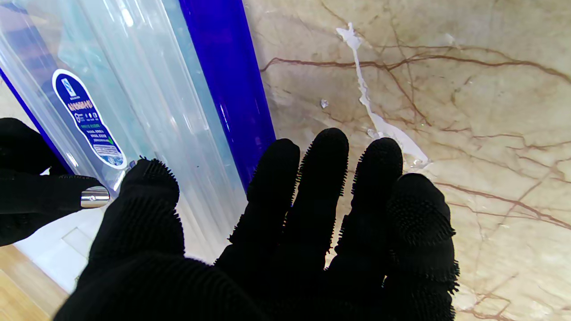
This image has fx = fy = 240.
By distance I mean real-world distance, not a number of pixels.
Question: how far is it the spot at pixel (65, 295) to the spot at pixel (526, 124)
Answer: Roughly 21.8 in

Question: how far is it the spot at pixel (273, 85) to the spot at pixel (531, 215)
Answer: Roughly 5.8 in

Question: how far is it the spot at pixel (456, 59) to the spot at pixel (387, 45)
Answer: Roughly 1.1 in

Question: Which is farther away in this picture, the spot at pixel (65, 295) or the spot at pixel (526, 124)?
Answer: The spot at pixel (65, 295)

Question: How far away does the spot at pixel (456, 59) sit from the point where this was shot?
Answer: Roughly 3.9 in

